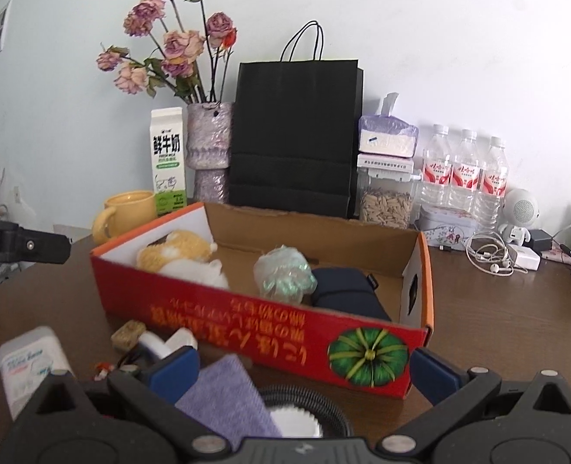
1. What is the depth value of the purple cloth seen at column 229, row 398?
Close to 7.0 inches.
2. Depth estimate for the crumpled greenish wrapper ball seen at column 285, row 274, please.
The depth is 12.3 inches.
3. Next: the dark navy pouch seen at column 345, row 292 or the red cardboard box seen at column 260, row 320, which is closer to the camera?
Looks like the red cardboard box.
4. Report the point-to-point distance between the small tan block seen at column 127, row 332 and the red cardboard box seen at column 260, row 320.
Close to 5.5 inches.
